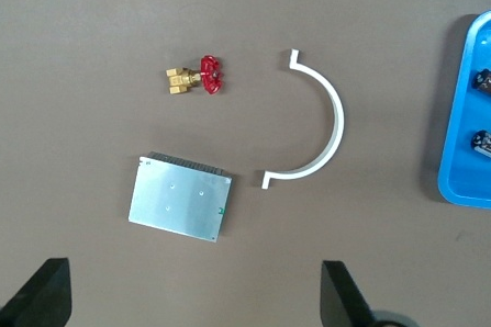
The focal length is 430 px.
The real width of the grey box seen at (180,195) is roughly 13.1 centimetres.
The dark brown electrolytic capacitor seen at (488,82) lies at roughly 55.0 centimetres from the camera.
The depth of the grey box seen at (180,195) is 59.6 centimetres.
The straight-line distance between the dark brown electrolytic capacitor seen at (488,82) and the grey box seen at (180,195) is 43.5 centimetres.
